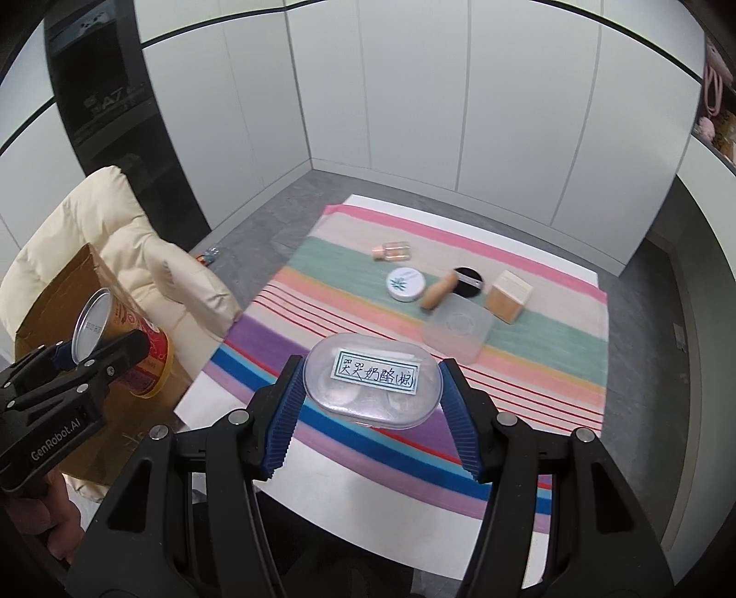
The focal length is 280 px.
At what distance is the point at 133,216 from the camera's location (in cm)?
45.7

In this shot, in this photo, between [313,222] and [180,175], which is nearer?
[180,175]

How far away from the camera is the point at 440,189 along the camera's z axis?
4.089ft

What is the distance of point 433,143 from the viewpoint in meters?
1.086

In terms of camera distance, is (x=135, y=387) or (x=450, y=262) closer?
(x=135, y=387)

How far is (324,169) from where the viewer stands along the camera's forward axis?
5.092ft

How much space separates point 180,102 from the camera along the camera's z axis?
73.0 centimetres

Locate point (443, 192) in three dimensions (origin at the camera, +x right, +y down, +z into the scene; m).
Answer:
(0.349, -0.459, 1.251)

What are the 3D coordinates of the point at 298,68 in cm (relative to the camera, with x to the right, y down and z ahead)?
(-36.0, -112.9, 108.5)

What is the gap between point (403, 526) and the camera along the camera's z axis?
8.83 inches

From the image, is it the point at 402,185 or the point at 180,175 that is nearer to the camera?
the point at 180,175

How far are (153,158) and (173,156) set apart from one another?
0.291 ft

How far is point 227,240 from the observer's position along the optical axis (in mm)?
1246

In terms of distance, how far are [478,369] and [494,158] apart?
97.8cm

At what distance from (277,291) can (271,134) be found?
1.169 meters

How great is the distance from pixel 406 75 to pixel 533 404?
1179mm

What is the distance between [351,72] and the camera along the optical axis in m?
0.995

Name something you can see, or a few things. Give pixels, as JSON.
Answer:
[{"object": "labelled clear case", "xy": [371, 388]}]
